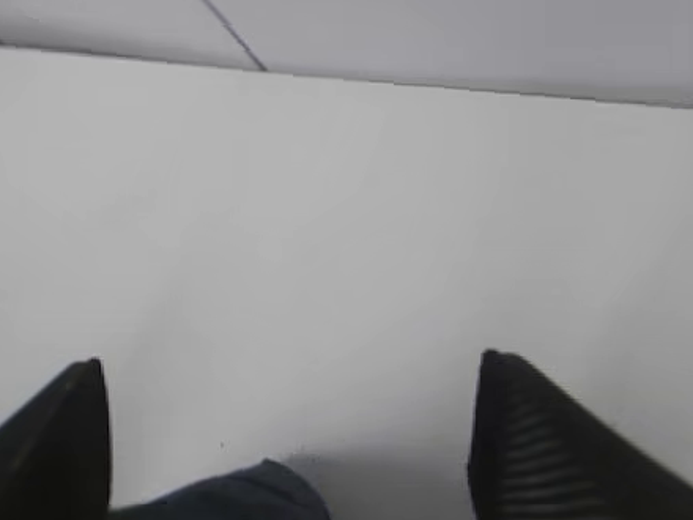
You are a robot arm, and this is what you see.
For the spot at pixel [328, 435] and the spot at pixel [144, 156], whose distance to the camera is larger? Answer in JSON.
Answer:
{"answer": "spot at pixel [144, 156]"}
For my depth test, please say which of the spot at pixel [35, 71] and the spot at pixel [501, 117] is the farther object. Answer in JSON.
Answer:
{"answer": "spot at pixel [35, 71]"}
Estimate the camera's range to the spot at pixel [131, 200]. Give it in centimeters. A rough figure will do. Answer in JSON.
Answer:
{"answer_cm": 47}
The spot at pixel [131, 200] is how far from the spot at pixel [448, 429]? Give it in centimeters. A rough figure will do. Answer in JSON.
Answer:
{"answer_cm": 26}
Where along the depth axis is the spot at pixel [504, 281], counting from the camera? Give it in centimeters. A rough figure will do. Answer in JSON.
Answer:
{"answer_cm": 33}
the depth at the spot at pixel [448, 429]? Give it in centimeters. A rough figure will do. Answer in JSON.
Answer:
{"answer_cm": 31}
